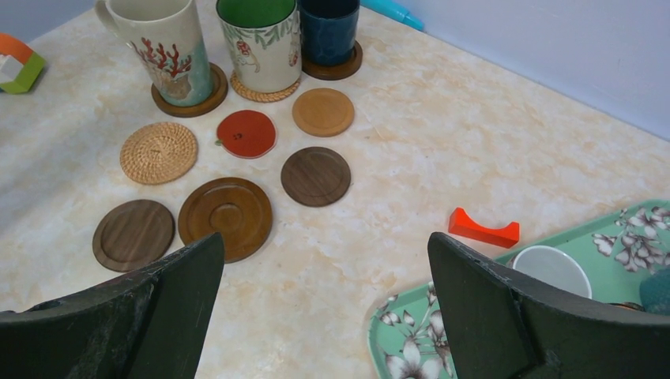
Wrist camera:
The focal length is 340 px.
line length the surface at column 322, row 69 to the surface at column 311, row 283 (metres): 0.33
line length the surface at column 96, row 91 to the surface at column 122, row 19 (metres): 0.19
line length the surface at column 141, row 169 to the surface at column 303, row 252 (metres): 0.24
